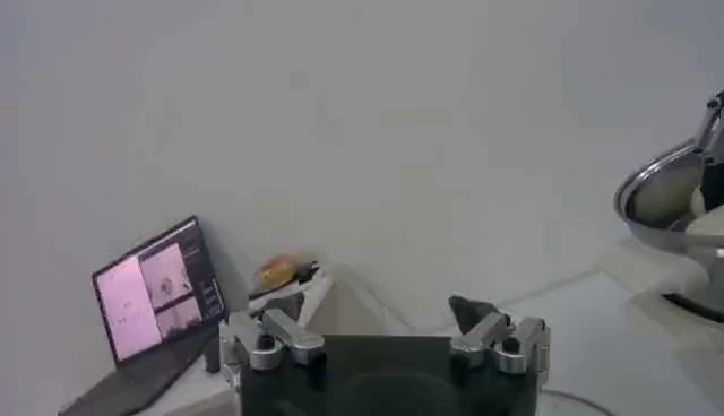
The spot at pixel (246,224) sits 32.6 inches from the camera.
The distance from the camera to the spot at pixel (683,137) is 22.9 inches.
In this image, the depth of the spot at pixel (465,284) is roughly 29.2 inches.
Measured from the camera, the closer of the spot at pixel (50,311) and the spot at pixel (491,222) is the spot at pixel (491,222).
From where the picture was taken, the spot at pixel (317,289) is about 27.7 inches away.
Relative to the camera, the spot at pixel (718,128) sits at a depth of 11.6 inches.
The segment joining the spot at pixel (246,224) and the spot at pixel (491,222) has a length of 20.3 inches.
